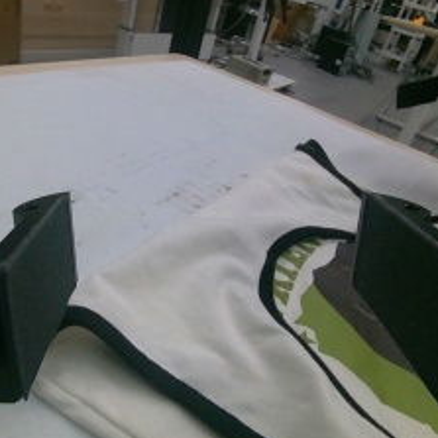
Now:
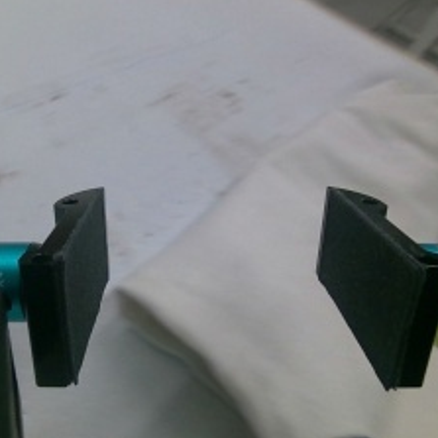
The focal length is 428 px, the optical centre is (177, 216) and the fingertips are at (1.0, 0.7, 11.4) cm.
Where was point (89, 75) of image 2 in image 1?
[102, 180]
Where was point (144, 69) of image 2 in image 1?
[151, 171]
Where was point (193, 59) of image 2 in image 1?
[196, 160]
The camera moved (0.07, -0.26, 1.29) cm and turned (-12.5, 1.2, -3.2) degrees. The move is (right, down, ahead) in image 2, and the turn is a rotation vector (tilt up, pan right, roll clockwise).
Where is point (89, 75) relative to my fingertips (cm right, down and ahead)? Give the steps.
Same point in image 1: (102, 180)
Lens distortion: small
Without the rotation = (102, 180) rotated by (12.5, -1.2, 3.2) degrees = (94, 78)
Parallax in x = 94 - 89 = 5 px, too small to triangulate
Depth by eye ≈ 27.7 cm
Right of the camera = (x - centre x) · depth / focal length = (89 - 177) · 27.7 / 428 = -5.7 cm
Down from the camera = (y - centre y) · depth / focal length = (75 - 216) · 27.7 / 428 = -9.1 cm
Offset = (right, down, depth) - fingertips = (-5.7, -9.1, 27.7) - (1.0, 0.7, 11.4) = (-6.7, -9.8, 16.3) cm
Between the fingers? no
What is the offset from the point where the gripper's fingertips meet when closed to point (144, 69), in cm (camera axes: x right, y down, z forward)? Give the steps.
Same point in image 1: (151, 171)
Lens distortion: small
Without the rotation = (151, 171) rotated by (12.5, -1.2, 3.2) degrees = (146, 71)
Parallax in x = 146 - 144 = 2 px, too small to triangulate
Depth by eye ≈ 30.4 cm
Right of the camera = (x - centre x) · depth / focal length = (144 - 177) · 30.4 / 428 = -2.3 cm
Down from the camera = (y - centre y) · depth / focal length = (69 - 216) · 30.4 / 428 = -10.4 cm
Offset = (right, down, depth) - fingertips = (-2.3, -10.4, 30.4) - (1.0, 0.7, 11.4) = (-3.3, -11.1, 19.0) cm
Between the fingers? no
